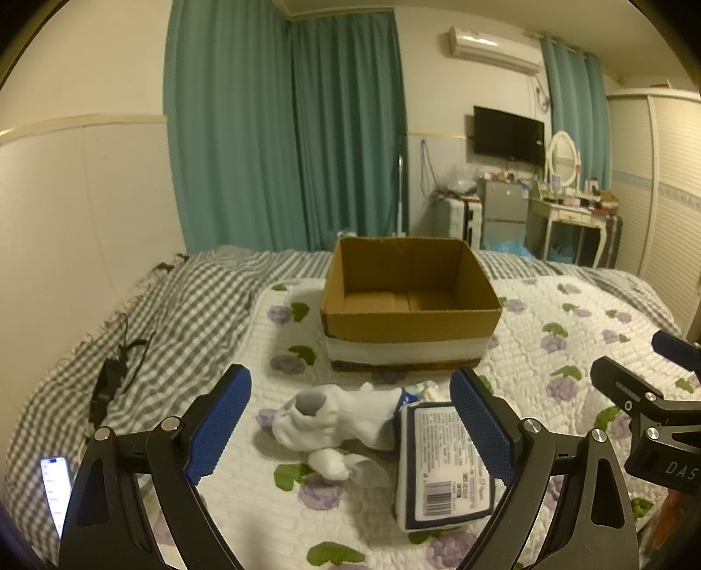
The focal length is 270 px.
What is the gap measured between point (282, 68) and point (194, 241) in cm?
166.8

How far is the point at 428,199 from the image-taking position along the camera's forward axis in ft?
6.831

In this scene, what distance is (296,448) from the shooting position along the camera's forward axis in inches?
8.63

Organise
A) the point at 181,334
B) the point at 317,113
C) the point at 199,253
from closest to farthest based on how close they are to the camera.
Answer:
the point at 181,334
the point at 199,253
the point at 317,113

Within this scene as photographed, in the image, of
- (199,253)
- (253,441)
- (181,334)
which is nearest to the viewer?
(253,441)

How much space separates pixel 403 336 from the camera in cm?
30.2

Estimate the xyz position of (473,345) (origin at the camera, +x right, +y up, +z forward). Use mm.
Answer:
(159, -64, 312)

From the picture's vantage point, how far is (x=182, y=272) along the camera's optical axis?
614mm

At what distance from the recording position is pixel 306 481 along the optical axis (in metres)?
0.219

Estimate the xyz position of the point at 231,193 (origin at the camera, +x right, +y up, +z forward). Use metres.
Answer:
(-0.548, 0.478, 1.125)

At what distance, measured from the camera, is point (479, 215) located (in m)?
1.692

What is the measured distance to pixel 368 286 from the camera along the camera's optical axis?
1.573ft

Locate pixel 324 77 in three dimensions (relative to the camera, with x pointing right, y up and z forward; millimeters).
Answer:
(-192, 1818, 1725)

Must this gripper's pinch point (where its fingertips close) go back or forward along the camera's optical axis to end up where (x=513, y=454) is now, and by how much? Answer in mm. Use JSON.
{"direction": "back", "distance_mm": 76}

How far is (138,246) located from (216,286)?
34.9cm

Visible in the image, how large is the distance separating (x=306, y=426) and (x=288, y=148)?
80.57 inches

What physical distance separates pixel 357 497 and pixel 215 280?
412 mm

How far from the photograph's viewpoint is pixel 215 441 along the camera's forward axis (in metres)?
0.070

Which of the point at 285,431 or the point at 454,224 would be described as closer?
the point at 285,431

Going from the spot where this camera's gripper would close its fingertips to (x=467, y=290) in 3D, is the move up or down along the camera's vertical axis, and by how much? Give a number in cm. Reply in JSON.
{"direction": "up", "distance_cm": 4.1}

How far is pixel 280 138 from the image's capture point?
1642 millimetres

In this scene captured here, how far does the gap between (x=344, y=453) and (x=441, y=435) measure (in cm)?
9.6

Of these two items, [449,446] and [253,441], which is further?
[253,441]

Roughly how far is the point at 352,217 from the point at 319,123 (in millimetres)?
882

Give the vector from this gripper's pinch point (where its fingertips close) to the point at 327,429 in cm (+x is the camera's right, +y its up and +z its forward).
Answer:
(-1.8, -8.7, 9.2)

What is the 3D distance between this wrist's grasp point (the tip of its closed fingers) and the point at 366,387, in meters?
0.186

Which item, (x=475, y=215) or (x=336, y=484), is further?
(x=475, y=215)
